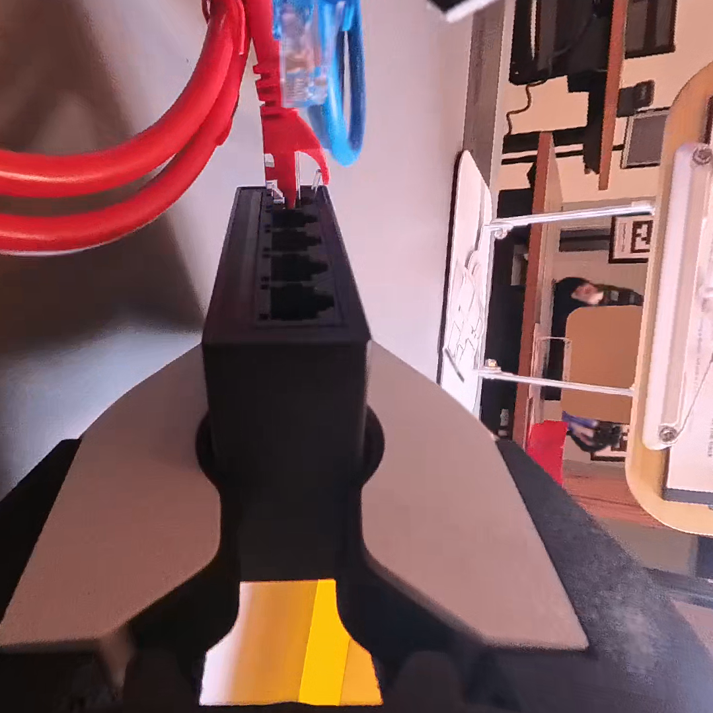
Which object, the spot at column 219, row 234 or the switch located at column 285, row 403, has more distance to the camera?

The spot at column 219, row 234

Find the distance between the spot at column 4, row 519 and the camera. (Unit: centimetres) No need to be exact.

7 cm

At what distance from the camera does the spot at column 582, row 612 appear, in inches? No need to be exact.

3 in

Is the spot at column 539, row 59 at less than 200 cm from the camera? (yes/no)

No

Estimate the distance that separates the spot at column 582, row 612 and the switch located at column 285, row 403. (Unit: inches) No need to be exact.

2 in

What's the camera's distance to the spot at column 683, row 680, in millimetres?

63 mm

